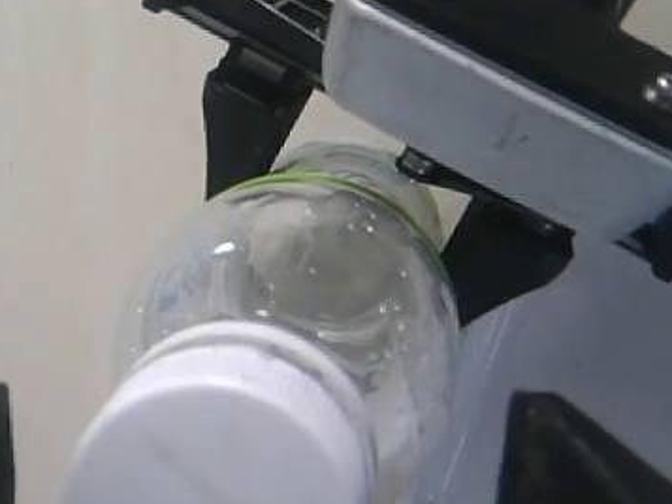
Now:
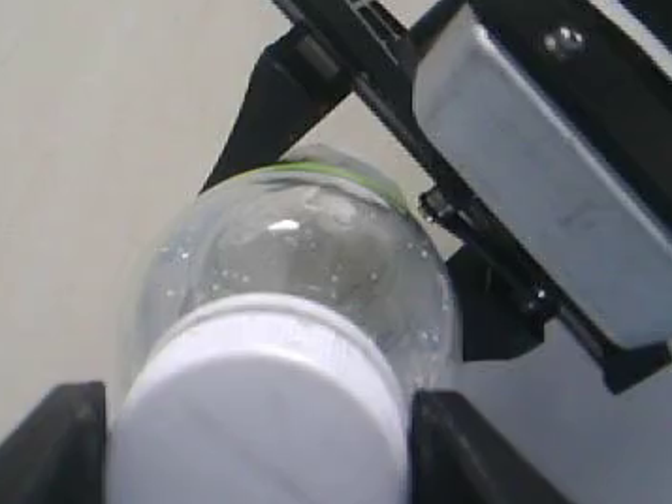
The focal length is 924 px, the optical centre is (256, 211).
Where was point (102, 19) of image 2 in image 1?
[86, 95]
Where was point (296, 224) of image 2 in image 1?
[239, 234]
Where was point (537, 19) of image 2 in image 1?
out of view
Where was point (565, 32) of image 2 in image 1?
out of view
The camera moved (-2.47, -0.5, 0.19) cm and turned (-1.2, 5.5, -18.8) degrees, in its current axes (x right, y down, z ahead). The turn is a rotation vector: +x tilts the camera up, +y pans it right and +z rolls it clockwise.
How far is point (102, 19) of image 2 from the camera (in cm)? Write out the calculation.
Match in image 1: (86, 95)
Lens distortion: small
Without the rotation = (86, 95) rotated by (1.2, -5.5, 18.8) degrees = (45, 9)
Disparity in x = 45 - 102 = -57 px
Pixels from centre = 45 - 256 = -211 px
Depth = (focal length × move right - pixels from centre × move ahead) / disparity = (924 × (-2.47) - (-211) × 0.19) / (-57) = (-2282.28 - (-40.09)) / (-57) = -2242.19 / (-57) = 39.3 cm
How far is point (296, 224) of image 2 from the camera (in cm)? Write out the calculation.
Match in image 1: (239, 234)
Lens distortion: small
Without the rotation = (239, 234) rotated by (1.2, -5.5, 18.8) degrees = (148, 194)
Disparity in x = 148 - 296 = -148 px
Pixels from centre = 148 - 256 = -108 px
Depth = (focal length × move right - pixels from centre × move ahead) / disparity = (924 × (-2.47) - (-108) × 0.19) / (-148) = (-2282.28 - (-20.52)) / (-148) = -2261.76 / (-148) = 15.3 cm
